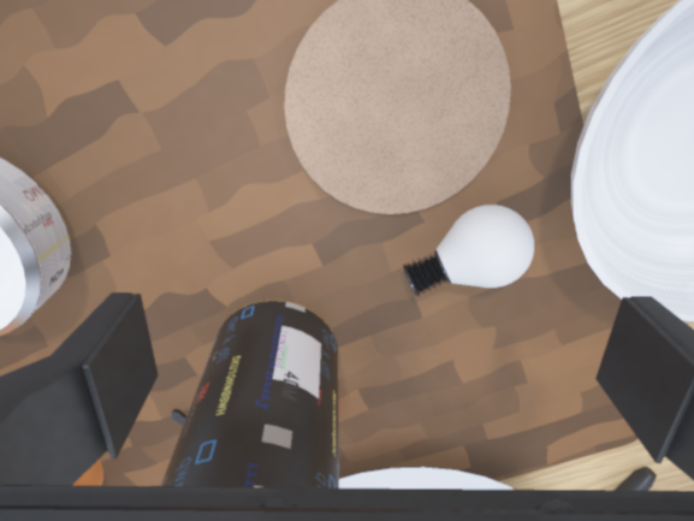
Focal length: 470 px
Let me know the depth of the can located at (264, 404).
17.4 cm
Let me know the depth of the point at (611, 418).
28.6 cm
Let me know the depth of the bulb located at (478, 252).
19.6 cm
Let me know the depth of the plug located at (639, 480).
30.2 cm
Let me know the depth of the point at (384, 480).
28.9 cm
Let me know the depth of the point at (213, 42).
18.8 cm
